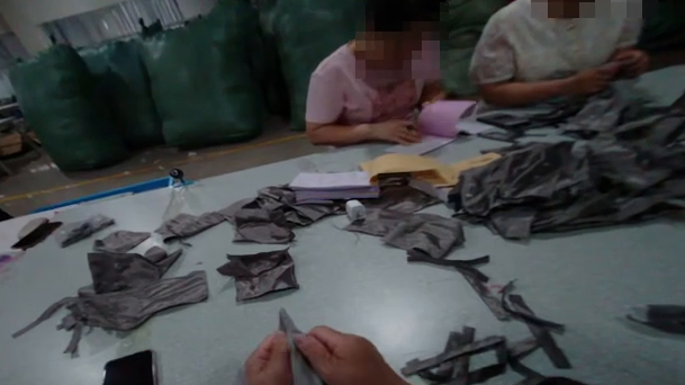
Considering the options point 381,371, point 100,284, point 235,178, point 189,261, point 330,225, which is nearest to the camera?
point 381,371

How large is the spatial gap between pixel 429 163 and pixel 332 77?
1.854 ft

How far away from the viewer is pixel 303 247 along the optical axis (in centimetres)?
68.9

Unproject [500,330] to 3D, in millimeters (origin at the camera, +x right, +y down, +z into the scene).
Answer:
(205, 236, 450)

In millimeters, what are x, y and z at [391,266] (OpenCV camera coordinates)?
(84, 169, 602)

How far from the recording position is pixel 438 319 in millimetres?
477

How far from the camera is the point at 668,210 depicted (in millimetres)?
703

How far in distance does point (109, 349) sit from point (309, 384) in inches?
15.97

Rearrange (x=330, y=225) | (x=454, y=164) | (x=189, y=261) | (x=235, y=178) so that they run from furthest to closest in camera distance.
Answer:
(x=235, y=178), (x=454, y=164), (x=330, y=225), (x=189, y=261)

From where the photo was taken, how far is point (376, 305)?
1.679 ft

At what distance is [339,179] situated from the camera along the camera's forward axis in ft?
2.92

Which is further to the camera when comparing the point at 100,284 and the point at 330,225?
the point at 330,225

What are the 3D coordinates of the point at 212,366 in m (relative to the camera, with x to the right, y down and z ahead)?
(-0.176, 0.314, 0.398)

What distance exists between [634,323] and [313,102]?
1.14 m

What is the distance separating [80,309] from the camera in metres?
0.47

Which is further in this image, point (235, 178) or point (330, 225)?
point (235, 178)

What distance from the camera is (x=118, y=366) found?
383 millimetres

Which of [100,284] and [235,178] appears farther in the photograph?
[235,178]

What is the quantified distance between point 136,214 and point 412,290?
33.63 inches

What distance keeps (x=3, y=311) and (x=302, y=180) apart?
77.3cm

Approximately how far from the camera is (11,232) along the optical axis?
961 millimetres

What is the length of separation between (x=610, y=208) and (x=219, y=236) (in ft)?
2.41

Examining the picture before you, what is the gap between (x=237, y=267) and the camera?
59.7cm
